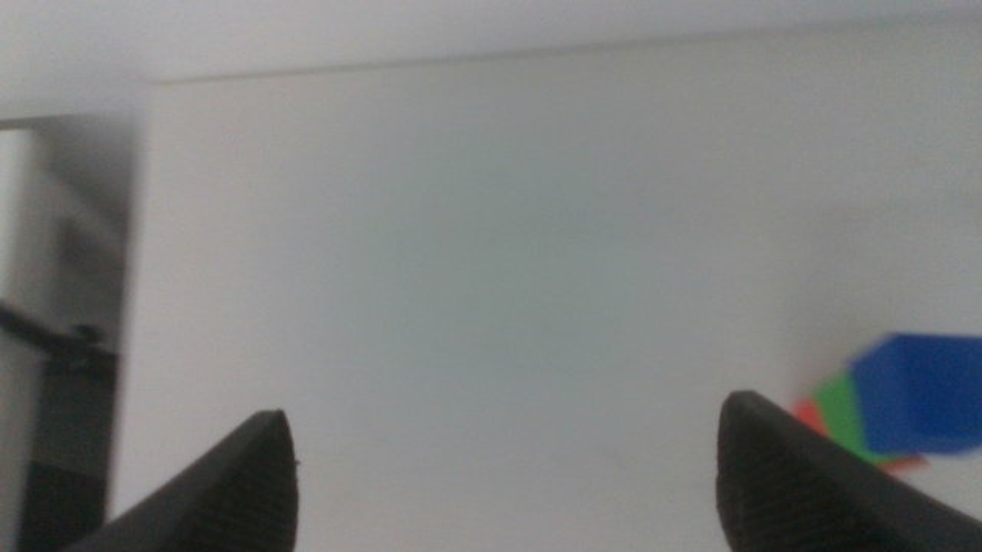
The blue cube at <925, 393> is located 11.2 inches from the end effector's fingertips.
